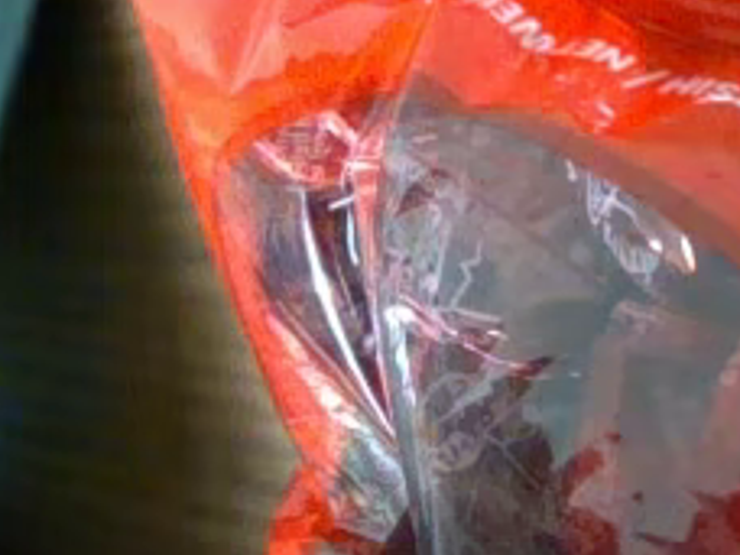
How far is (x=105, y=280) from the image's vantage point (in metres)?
0.190

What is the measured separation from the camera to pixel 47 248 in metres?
0.199

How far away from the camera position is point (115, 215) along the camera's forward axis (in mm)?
183

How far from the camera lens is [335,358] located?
0.307ft

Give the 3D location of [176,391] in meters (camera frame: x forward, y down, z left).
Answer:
(0.185, 0.018, 0.031)

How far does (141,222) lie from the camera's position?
0.587 ft

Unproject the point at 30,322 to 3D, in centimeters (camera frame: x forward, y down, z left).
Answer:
(20.8, 0.8, 6.2)

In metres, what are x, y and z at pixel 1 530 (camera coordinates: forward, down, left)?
(0.234, 0.051, 0.074)

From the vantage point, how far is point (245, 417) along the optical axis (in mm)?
175

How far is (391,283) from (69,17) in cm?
11.2

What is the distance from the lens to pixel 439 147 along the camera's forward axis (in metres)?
0.087

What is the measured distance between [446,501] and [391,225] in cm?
2.4

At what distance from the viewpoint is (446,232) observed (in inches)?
3.38

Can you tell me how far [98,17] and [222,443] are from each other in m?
0.071

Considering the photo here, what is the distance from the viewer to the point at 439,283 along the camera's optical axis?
0.282 feet

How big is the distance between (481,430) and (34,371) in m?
0.149

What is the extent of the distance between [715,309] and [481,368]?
0.018 metres
